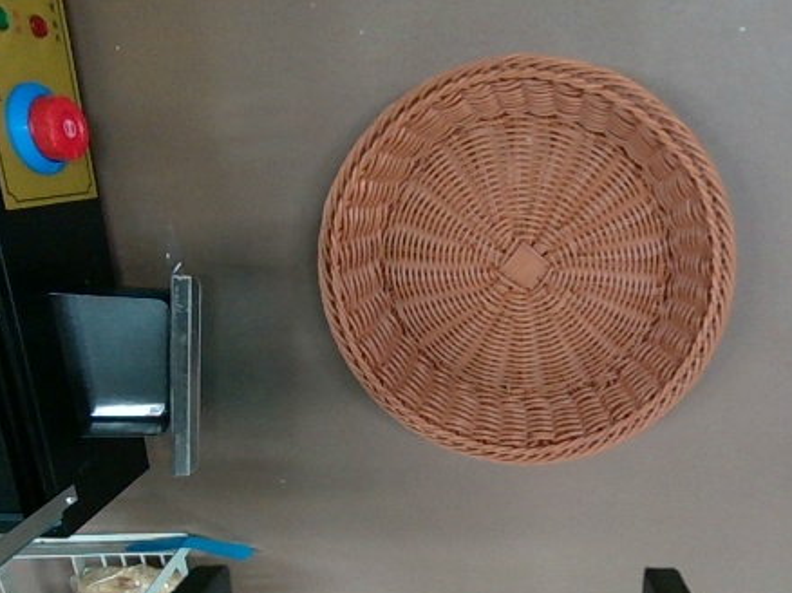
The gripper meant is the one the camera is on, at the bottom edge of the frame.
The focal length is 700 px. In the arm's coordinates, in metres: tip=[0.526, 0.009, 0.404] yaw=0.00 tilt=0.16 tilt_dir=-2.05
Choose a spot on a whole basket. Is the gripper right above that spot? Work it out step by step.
Whole basket: pixel (527, 257)
Spot straight below the gripper: (514, 266)
Offset right in the image ≈ 0.010 m
Offset up in the image ≈ 0.007 m
Image right, in the arm's axes = (cos(yaw), sin(yaw)) = (cos(0.00), sin(0.00)) = (1.000, 0.000)
Image up, in the arm's axes = (-sin(yaw), cos(yaw)) = (0.000, 1.000)
Move = offset right × image right + offset up × image up = 0.010 × (1.000, 0.000) + 0.007 × (0.000, 1.000) = (0.010, 0.007) m
New position = tip + move = (0.526, 0.009) + (0.010, 0.007) = (0.536, 0.016) m
Length of the move = √(0.010² + 0.007²) = 0.012 m
Lined up (within 0.02 m)? 0.012 < 0.02, so yes
